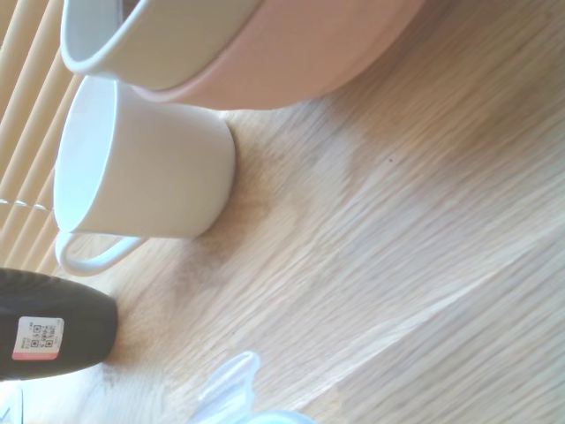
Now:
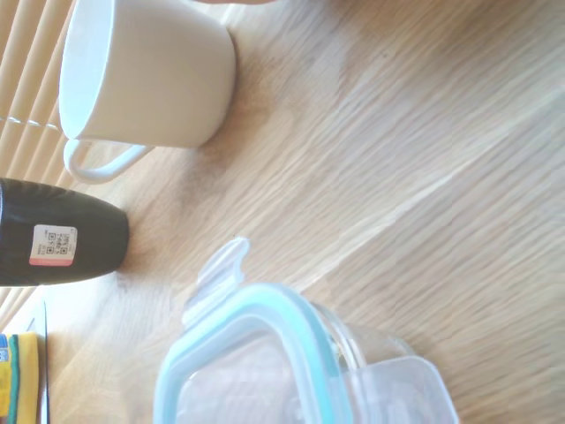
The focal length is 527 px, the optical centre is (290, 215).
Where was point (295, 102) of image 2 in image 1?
[298, 198]
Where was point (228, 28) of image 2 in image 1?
[227, 122]
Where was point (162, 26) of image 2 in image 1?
[164, 124]
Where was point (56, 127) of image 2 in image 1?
[46, 208]
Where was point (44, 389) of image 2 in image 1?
out of view
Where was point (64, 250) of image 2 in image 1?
[50, 343]
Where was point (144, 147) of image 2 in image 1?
[139, 238]
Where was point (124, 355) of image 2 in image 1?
out of view
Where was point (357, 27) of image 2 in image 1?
[361, 130]
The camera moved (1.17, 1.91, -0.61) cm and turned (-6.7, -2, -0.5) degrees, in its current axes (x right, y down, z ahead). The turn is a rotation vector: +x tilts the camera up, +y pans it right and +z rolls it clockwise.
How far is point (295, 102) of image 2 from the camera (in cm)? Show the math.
In image 1: (298, 198)
Lens distortion: small
With the camera's turn undone = (298, 198) rotated by (6.7, 2, 0.5) degrees = (317, 136)
Parallax in y = 136 - 102 = 34 px
Pixels from centre = 136 - 215 = -79 px
Depth = (focal length × move down - pixels from centre × move ahead) / parallax = (527 × 1.91 - (-79) × (-0.61)) / 34 = (1006.57 - 48.19) / 34 = 958.38 / 34 = 28.2 cm
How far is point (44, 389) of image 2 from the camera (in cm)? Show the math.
In image 1: out of view, so can't triangulate
Depth ≈ 60.5 cm
